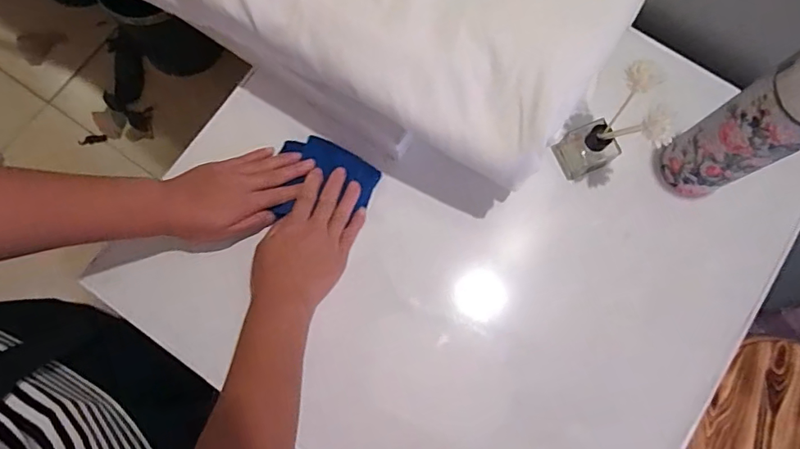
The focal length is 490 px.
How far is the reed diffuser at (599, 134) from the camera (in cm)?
49.1
